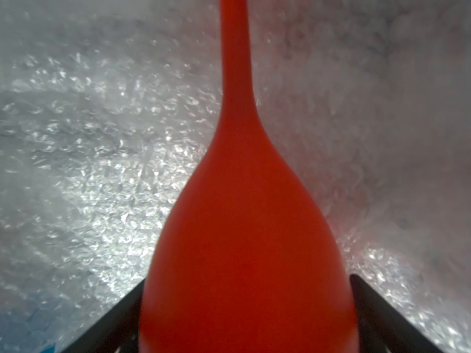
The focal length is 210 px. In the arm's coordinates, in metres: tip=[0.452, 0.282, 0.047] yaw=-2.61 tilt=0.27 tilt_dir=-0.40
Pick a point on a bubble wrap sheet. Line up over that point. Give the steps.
Bubble wrap sheet: at (411, 81)
Going straight down, the gripper lands at: (265, 240)
Offset right in the image ≈ 0.065 m
Offset up in the image ≈ 0.085 m
Image right, in the arm's axes = (cos(yaw), sin(yaw)) = (cos(-2.61), sin(-2.61)) = (-0.862, -0.507)
Image up, in the arm's axes = (-sin(yaw), cos(yaw)) = (0.507, -0.862)
Move = offset right × image right + offset up × image up = 0.065 × (-0.862, -0.507) + 0.085 × (0.507, -0.862) = (-0.013, -0.106) m
Goal = tip + move = (0.452, 0.282) + (-0.013, -0.106) = (0.439, 0.176) m
Length of the move = √((-0.013)² + (-0.106)²) = 0.107 m
Lined up before the move (within 0.02 m)? 0.107 ≥ 0.02, so no
